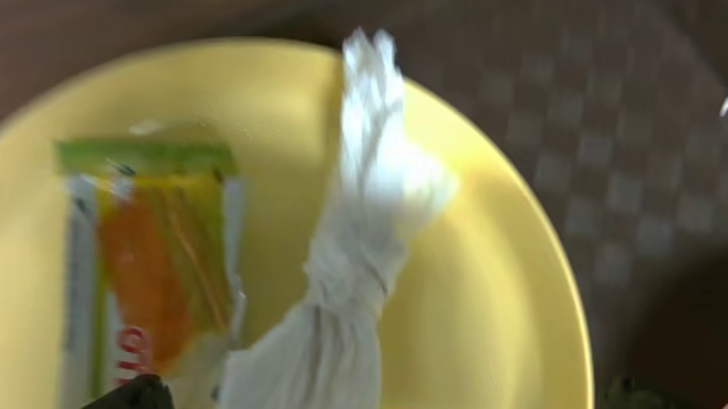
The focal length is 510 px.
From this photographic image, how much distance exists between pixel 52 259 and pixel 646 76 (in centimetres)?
20.0

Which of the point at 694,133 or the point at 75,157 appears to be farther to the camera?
the point at 694,133

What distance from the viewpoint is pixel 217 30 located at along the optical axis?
0.179 m

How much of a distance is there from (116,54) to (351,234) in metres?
0.105

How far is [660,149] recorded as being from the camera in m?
0.173

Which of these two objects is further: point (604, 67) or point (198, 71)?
point (604, 67)

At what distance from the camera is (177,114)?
6.04 inches

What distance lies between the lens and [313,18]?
18.1 centimetres

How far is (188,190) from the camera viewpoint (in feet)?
0.482

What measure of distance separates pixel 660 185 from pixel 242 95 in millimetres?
140

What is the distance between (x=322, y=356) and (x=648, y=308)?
0.342 ft

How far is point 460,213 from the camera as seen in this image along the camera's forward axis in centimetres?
15.2

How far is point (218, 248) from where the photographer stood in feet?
0.476

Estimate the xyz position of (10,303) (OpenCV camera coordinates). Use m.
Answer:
(-0.096, 0.027, 0.142)

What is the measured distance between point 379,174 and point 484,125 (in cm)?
4.9

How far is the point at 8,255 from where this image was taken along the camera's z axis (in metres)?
0.142

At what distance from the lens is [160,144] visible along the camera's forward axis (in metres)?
0.151

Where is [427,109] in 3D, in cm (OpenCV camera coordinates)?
(1.8, -2.7, 14.9)

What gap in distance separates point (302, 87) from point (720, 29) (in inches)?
6.19

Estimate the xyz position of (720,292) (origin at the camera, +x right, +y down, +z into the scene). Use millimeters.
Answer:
(116, 29, 159)
